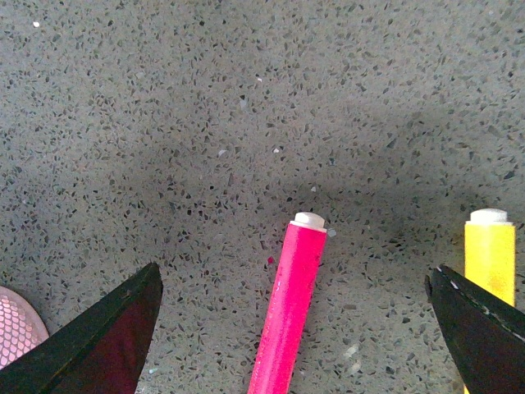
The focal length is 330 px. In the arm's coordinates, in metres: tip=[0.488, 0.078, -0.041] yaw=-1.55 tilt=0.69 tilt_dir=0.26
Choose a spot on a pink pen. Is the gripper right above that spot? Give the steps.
Pink pen: at (305, 238)
Spot straight below the gripper: (296, 269)
Error right in the image ≈ 0.004 m
Error up in the image ≈ 0.012 m
Image right, in the arm's axes = (cos(yaw), sin(yaw)) = (cos(-1.55), sin(-1.55)) = (0.021, -1.000)
Image up, in the arm's axes = (-sin(yaw), cos(yaw)) = (1.000, 0.021)
Move = error right × image right + error up × image up = 0.004 × (0.021, -1.000) + 0.012 × (1.000, 0.021) = (0.012, -0.004) m
Target = tip + move = (0.488, 0.078) + (0.012, -0.004) = (0.500, 0.074) m
Length of the move = √(0.012² + (-0.004)²) = 0.013 m
Lined up (within 0.02 m)? 0.013 < 0.02, so yes
